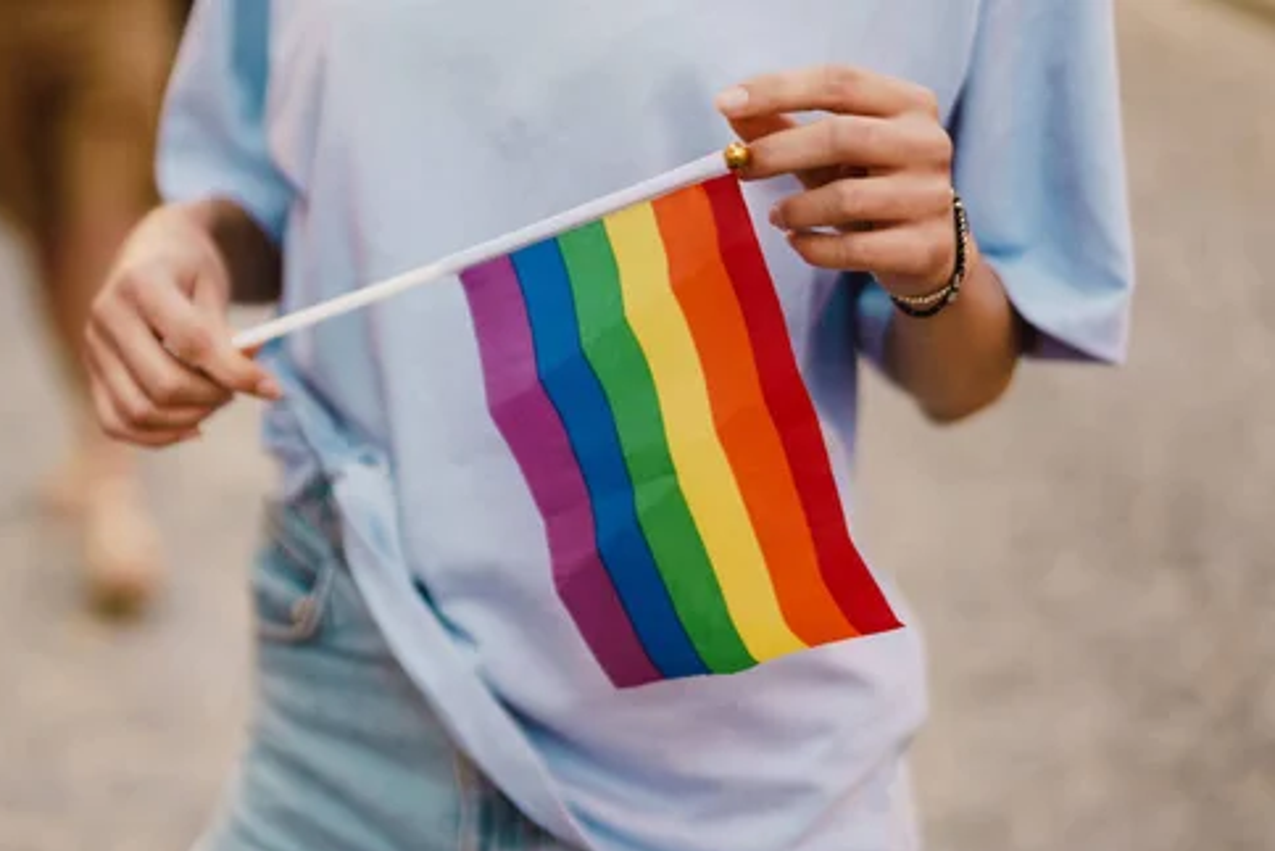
the white flag pole maximum length: 25 cm
longest extent of the rainbow pride flag: 22 cm
the rainbow pride flag camera range: 143 cm
